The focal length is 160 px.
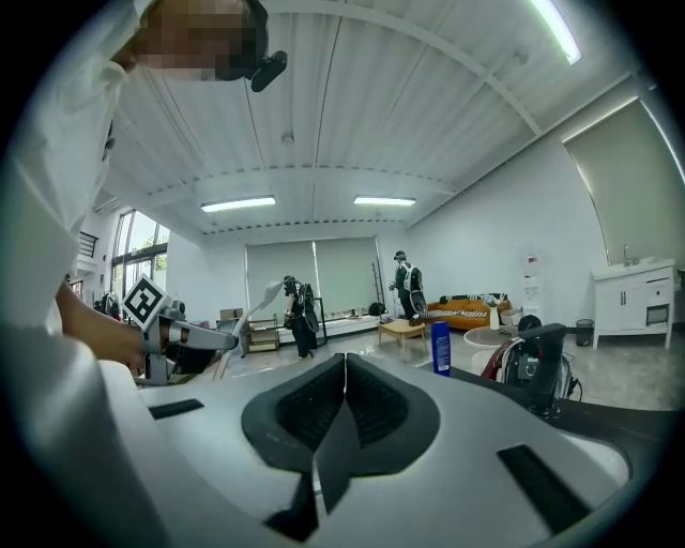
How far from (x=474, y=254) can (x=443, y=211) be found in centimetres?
121.2

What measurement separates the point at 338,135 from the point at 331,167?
577 mm

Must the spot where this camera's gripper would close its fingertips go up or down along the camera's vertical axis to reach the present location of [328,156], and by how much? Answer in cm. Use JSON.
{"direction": "up", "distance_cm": 164.1}

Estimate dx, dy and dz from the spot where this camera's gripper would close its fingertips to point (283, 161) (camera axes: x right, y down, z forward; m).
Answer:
(-0.829, -1.566, 1.706)

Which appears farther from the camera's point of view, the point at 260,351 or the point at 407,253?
the point at 407,253

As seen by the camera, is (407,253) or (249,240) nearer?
(249,240)

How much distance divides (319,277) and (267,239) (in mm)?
1626

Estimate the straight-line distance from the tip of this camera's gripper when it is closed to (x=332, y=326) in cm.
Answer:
371.0

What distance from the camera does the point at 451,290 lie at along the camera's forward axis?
3240 millimetres

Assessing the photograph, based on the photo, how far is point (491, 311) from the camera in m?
1.298

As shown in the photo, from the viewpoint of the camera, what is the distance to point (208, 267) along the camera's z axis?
324.9 centimetres

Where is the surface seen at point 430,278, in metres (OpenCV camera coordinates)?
(2.162, 0.115, 3.824)

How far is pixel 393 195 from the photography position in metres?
3.007

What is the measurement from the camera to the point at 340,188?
2.667 m

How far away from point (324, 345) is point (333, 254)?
2224mm

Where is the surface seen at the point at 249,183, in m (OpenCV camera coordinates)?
(-1.458, -1.383, 2.052)

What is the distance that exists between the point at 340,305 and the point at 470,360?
3.035m

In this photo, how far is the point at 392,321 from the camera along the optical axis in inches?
106.18

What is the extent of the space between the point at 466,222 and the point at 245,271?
16.338ft

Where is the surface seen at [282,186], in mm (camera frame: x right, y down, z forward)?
(-1034, -1423, 2330)

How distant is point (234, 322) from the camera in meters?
2.774

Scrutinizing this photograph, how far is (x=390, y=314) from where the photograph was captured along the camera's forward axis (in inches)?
163.27

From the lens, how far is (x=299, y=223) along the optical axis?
3.783 m

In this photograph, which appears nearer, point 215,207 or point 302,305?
point 215,207

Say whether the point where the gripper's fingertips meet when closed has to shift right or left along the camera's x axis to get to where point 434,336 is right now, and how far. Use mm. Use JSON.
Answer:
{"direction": "right", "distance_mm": 267}

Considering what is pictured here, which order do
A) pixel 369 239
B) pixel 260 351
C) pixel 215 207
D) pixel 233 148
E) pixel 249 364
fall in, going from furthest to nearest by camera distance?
pixel 369 239, pixel 260 351, pixel 249 364, pixel 215 207, pixel 233 148

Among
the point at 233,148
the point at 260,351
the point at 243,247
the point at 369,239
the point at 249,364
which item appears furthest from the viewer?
the point at 369,239
